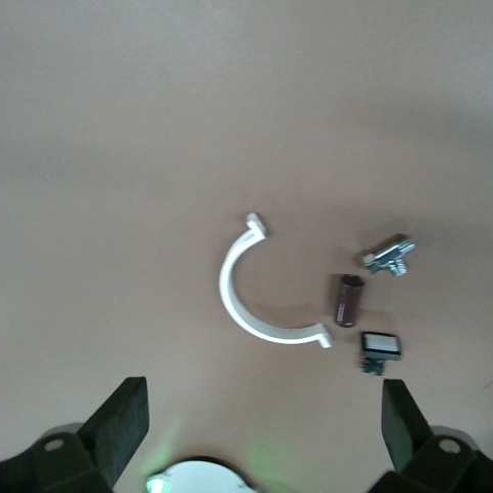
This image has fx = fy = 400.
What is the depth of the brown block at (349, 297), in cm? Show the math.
Physical size ≈ 6.8 cm
Opposite edges: (345, 327), (353, 274)
Size in pixels = √((353 − 345)² + (327 − 274)²) = 54 px
Depth = focal length × physical size ÷ size in pixels = 400 × 6.8 ÷ 54 = 50.4 cm
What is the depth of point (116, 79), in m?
0.413
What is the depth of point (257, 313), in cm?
52.9
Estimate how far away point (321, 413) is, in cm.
60.0
